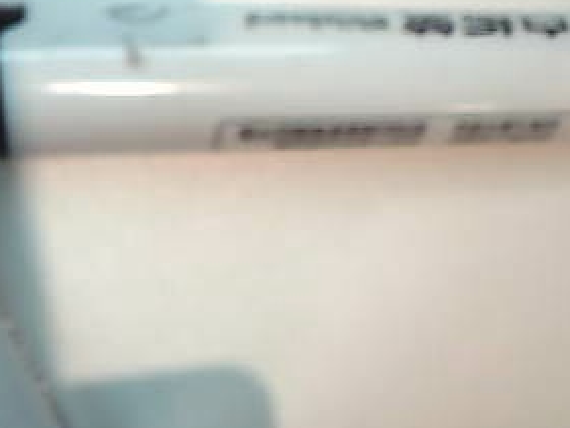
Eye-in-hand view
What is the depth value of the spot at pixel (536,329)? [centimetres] 12.6 centimetres
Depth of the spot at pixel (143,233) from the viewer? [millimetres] 111 millimetres
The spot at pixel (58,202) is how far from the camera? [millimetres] 108 millimetres
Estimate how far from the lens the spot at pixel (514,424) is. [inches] 5.0 inches
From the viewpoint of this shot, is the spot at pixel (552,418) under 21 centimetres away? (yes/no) Yes
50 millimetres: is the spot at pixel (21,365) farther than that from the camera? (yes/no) Yes
